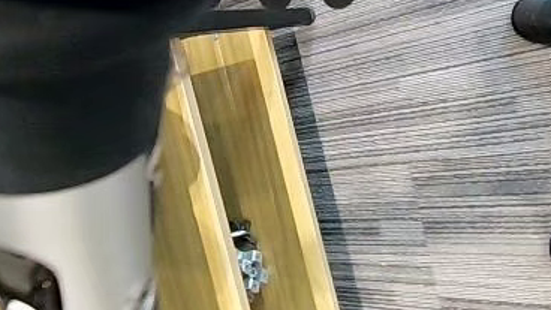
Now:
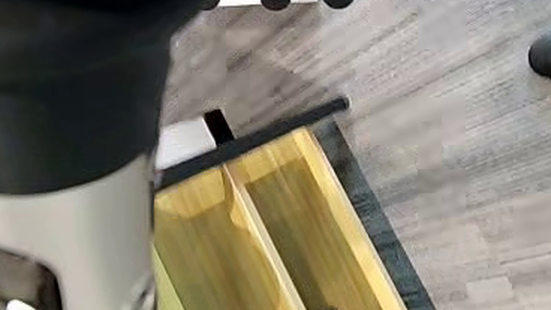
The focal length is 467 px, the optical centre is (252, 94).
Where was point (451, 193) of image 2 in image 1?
[392, 133]
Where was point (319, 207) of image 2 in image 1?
[259, 119]
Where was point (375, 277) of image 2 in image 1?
[298, 201]
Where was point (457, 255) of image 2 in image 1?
[380, 193]
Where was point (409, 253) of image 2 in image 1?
[334, 183]
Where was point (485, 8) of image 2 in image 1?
out of view
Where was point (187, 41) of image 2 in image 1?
out of view
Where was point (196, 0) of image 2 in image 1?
on the gripper
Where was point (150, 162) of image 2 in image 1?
on the gripper
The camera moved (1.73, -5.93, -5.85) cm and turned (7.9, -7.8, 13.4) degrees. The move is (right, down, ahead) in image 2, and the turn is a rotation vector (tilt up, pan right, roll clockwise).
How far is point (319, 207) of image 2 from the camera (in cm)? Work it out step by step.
Same point in image 1: (259, 119)
Lens distortion: small
With the camera's turn undone = (259, 119) rotated by (-7.9, 7.8, -13.4) degrees = (337, 175)
Disparity in y = 175 − 207 = -32 px
Pixels from centre = 175 − 94 = 81 px
Depth = (focal length × move down − pixels from centre × move ahead) / disparity = (467 × (-5.93) − 81 × (-5.85)) / (-32) = (-2769.31 − (-473.85)) / (-32) = -2295.46 / (-32) = 71.7 cm
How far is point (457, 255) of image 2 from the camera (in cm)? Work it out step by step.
Same point in image 1: (380, 193)
Lens distortion: small
With the camera's turn undone = (380, 193) rotated by (-7.9, 7.8, -13.4) degrees = (487, 226)
Disparity in x = 487 − 457 = 30 px
Pixels from centre = 487 − 252 = 235 px
Depth = (focal length × move right − pixels from centre × move ahead) / disparity = (467 × 1.73 − 235 × (-5.85)) / 30 = (807.91 − (-1374.75)) / 30 = 2182.66 / 30 = 72.8 cm
